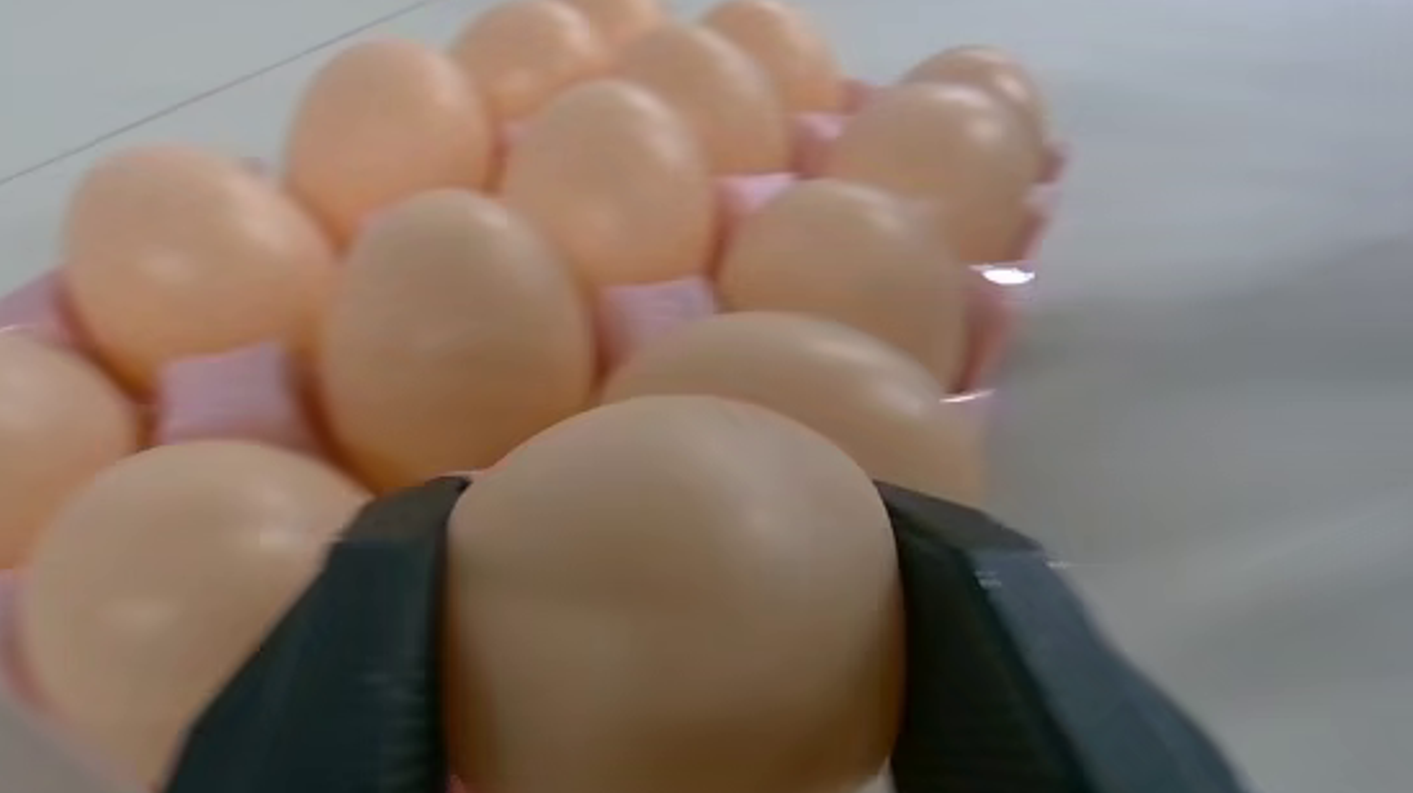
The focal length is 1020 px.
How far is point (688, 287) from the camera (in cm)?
17.0
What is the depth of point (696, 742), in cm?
7.6
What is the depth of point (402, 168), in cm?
19.5
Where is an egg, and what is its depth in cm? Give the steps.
Pixel: (673, 662)
Opposite edges: (450, 646), (899, 620)
Span in the image = √((899 - 450)² + (646 - 620)²) = 450 px
Physical span ≈ 3.6 cm
Distance = focal length × physical span / span in the image = 1020 × 3.6 / 450 = 8.2 cm
